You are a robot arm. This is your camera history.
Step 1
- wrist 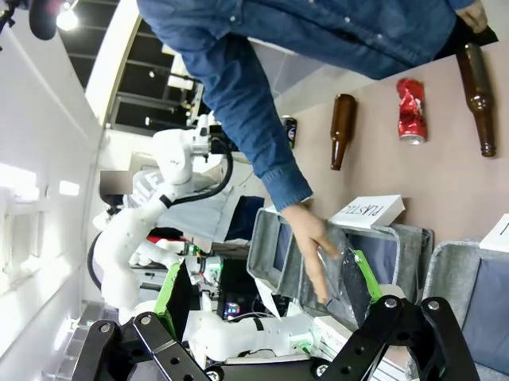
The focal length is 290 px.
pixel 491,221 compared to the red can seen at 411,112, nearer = Pixel 491,221
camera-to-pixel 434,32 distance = 407 millimeters
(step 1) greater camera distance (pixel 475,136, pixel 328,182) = Pixel 328,182
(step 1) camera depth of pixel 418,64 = 488 millimeters
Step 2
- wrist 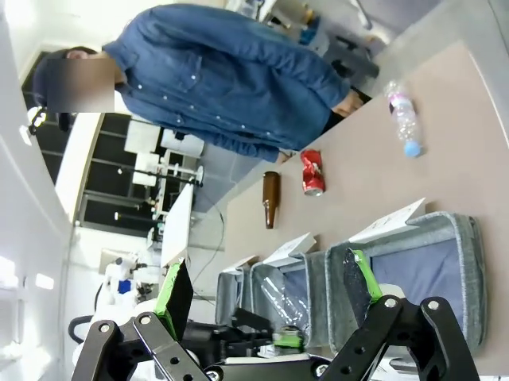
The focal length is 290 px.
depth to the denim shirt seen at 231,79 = 718 millimeters
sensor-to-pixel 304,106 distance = 793 millimeters
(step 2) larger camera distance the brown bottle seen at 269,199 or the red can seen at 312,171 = The brown bottle
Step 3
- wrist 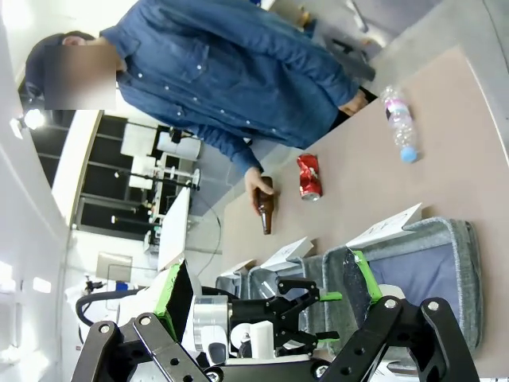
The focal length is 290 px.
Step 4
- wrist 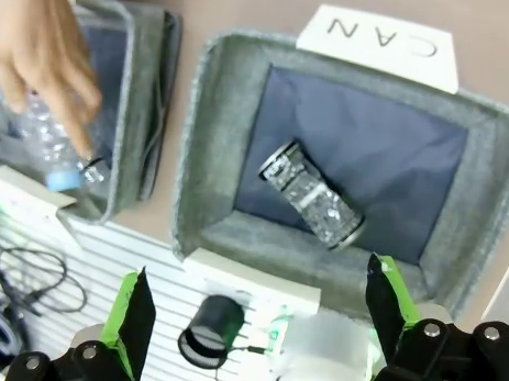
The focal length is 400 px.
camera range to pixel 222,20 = 360 millimeters
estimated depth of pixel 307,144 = 378 millimeters
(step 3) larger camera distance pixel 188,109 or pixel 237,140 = Pixel 237,140
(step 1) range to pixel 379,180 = 553 millimeters
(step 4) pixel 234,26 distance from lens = 359 millimeters
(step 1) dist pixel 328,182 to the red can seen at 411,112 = 308 millimeters
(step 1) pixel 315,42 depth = 479 millimeters
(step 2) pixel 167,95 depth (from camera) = 751 millimeters
